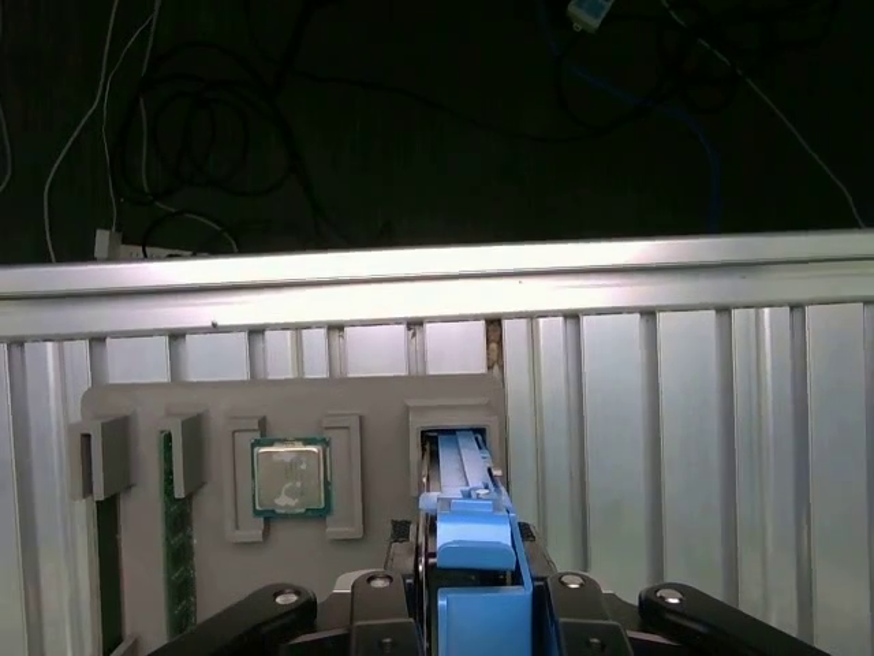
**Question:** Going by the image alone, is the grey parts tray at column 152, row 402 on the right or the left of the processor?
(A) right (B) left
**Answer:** (B)

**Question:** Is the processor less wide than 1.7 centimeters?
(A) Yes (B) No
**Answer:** (B)

